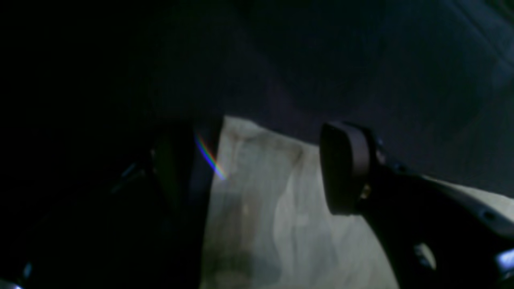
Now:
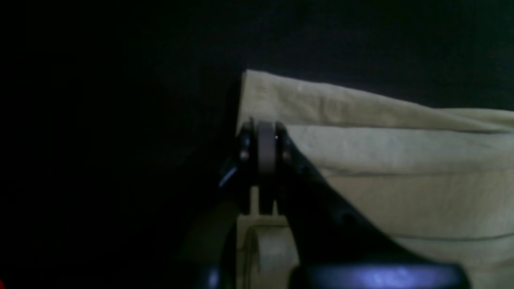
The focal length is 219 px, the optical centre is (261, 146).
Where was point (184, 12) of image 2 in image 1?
[172, 126]
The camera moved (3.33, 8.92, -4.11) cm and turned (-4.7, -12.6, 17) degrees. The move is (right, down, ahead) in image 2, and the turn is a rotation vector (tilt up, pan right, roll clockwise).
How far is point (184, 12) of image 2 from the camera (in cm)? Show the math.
In image 1: (172, 126)
Lens distortion: small
Without the rotation = (172, 126) rotated by (4.7, 12.6, -17) degrees = (219, 128)
Parallax in y = 128 − 12 = 116 px
Pixels from centre = 128 − 146 = -18 px
Depth = (focal length × move down − pixels from centre × move ahead) ÷ parallax = (219 × 8.92 − (-18) × (-4.11)) ÷ 116 = (1953.48 − 73.98) ÷ 116 = 1879.5 ÷ 116 = 16.2 cm
